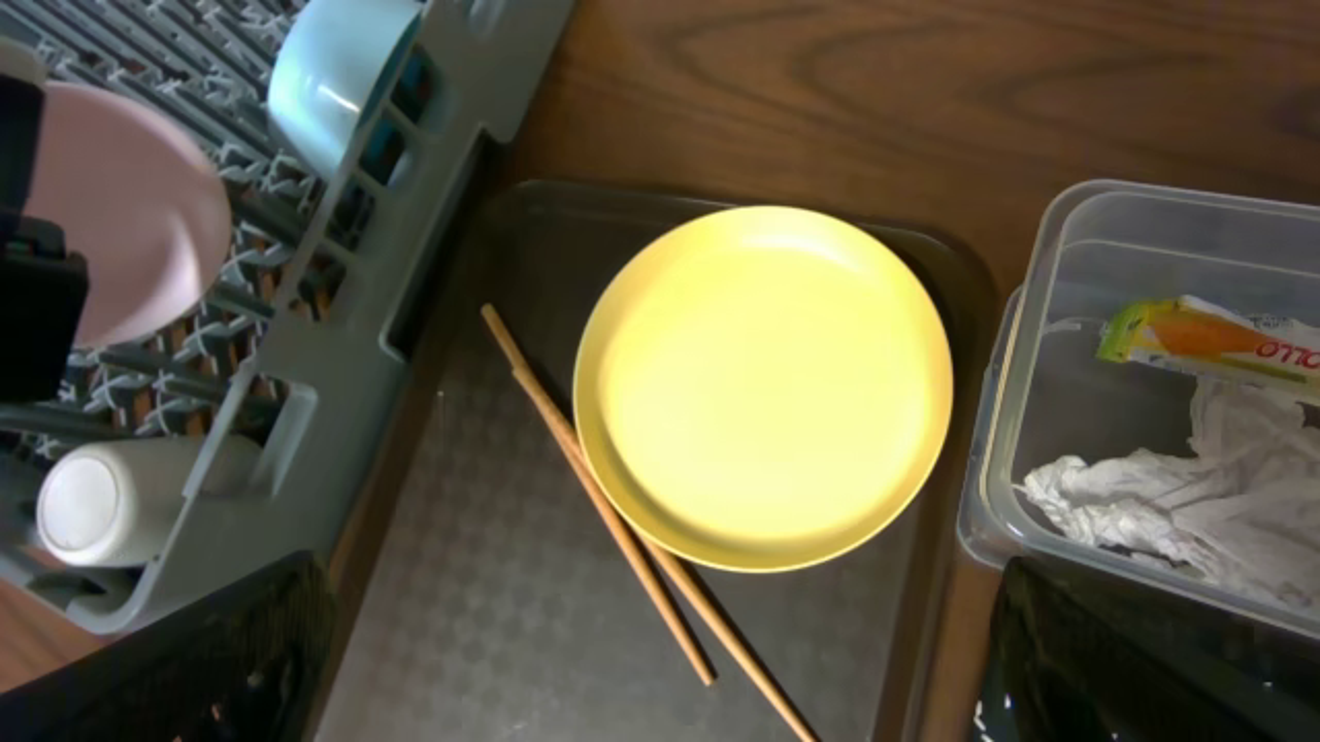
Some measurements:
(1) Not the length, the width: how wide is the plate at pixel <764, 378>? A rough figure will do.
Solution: roughly 19 cm
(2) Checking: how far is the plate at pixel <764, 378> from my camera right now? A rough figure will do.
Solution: Close to 35 cm.
